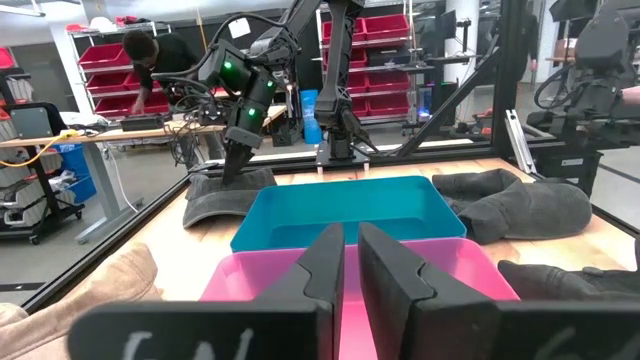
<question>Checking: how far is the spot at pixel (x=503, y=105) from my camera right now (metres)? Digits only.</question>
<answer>0.73</answer>
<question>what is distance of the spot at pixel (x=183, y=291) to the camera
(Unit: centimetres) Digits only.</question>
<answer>41</answer>
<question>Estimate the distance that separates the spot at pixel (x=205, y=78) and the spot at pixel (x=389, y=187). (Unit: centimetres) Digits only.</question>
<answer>36</answer>
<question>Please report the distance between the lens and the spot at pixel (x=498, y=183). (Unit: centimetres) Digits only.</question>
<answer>54</answer>
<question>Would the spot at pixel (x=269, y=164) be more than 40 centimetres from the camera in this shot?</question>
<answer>yes</answer>
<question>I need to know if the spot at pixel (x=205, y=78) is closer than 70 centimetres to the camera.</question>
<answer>yes</answer>
